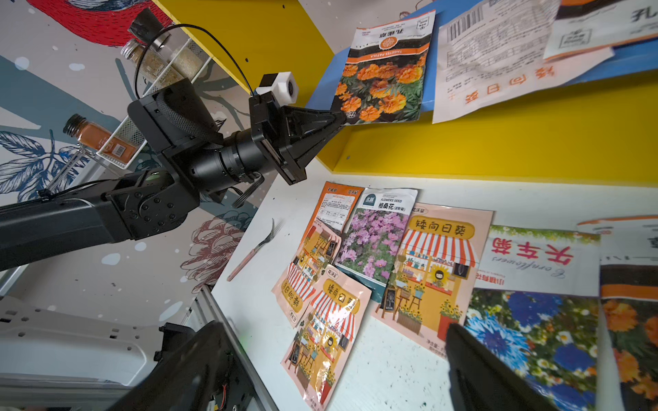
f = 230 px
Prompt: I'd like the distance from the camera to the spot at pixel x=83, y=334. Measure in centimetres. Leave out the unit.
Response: 30.9

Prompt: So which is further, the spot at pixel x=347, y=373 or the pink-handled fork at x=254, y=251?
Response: pink-handled fork at x=254, y=251

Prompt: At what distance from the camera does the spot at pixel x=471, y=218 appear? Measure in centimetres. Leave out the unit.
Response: 30.2

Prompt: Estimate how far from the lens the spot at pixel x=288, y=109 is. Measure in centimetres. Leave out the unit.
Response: 29.0

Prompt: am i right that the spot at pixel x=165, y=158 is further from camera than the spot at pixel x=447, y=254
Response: No.

